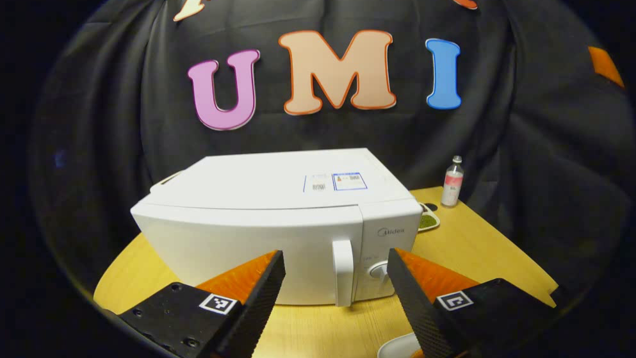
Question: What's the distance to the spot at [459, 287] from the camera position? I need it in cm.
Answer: Looks like 7.3 centimeters.

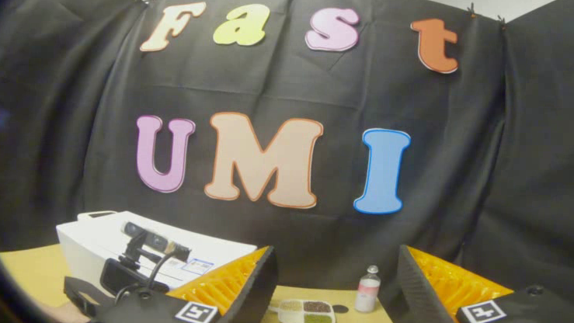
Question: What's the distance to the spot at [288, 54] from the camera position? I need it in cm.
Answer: Looks like 81.4 centimeters.

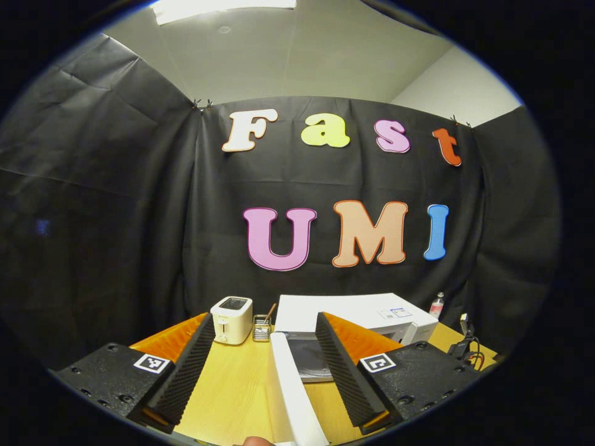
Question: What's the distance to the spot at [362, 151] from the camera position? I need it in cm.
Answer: Looks like 85.2 centimeters.

